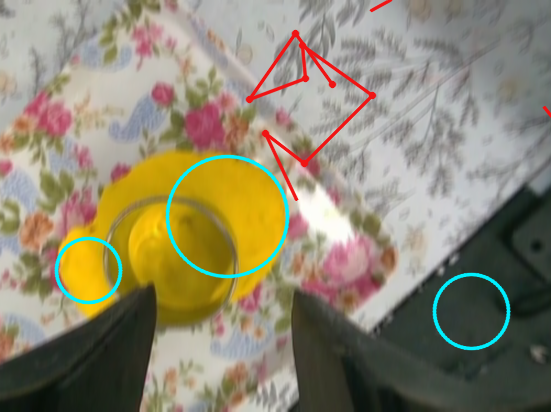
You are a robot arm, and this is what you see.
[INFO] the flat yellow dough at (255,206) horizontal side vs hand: Right
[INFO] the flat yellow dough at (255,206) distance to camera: 269 mm
